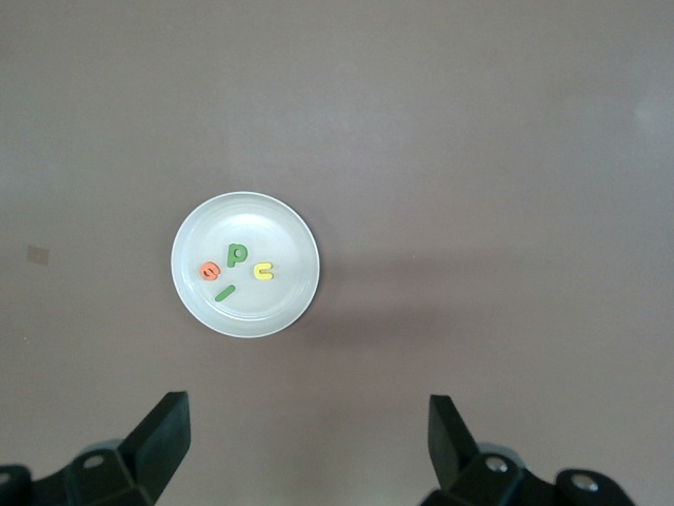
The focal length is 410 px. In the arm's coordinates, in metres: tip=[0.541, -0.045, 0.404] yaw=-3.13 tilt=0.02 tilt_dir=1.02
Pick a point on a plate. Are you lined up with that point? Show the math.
Plate: at (244, 255)
Spot straight below the gripper: (331, 259)
Error right in the image ≈ -0.120 m
Error up in the image ≈ 0.007 m
Image right, in the arm's axes = (cos(yaw), sin(yaw)) = (cos(-3.13), sin(-3.13)) = (-1.000, -0.012)
Image up, in the arm's axes = (-sin(yaw), cos(yaw)) = (0.012, -1.000)
Move = error right × image right + error up × image up = -0.120 × (-1.000, -0.012) + 0.007 × (0.012, -1.000) = (0.120, -0.006) m
New position = tip + move = (0.541, -0.045) + (0.120, -0.006) = (0.661, -0.051) m
Length of the move = √(0.120² + (-0.006)²) = 0.120 m
Lined up (within 0.02 m)? 0.120 ≥ 0.02, so no
